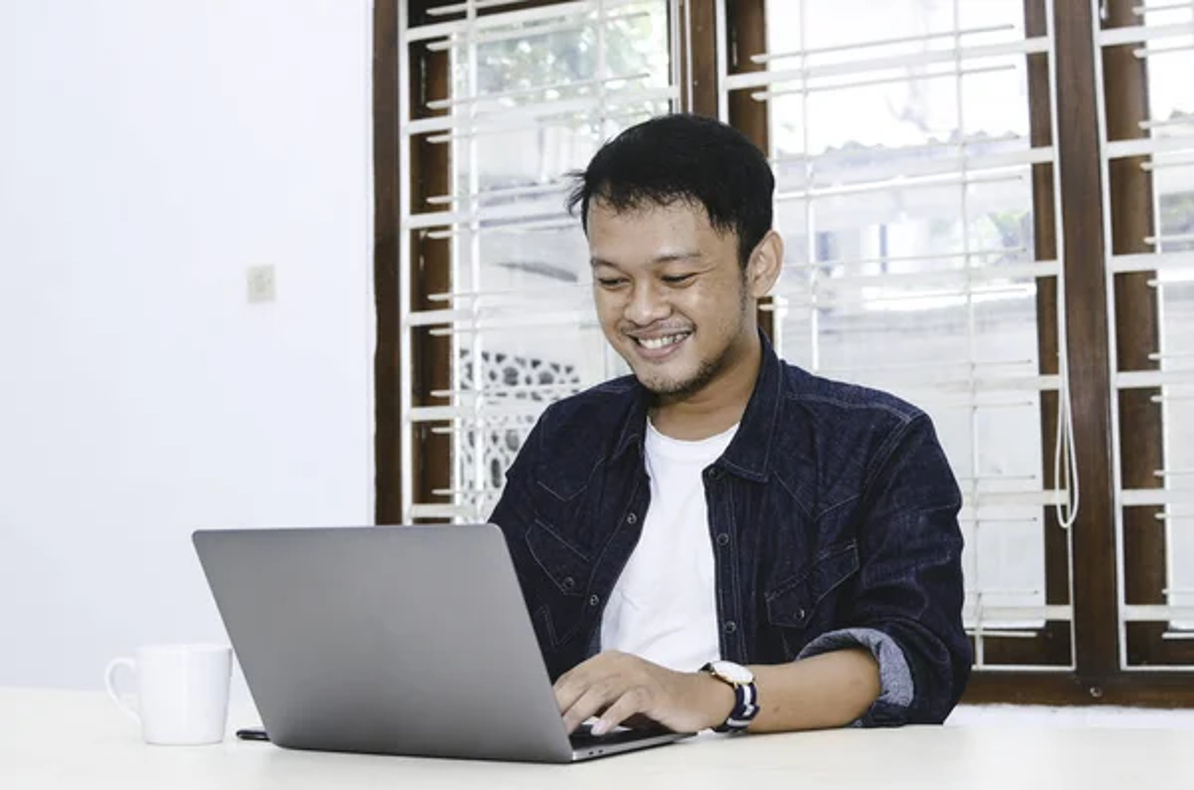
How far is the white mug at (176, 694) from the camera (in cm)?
130.3
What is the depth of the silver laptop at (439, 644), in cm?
115.4
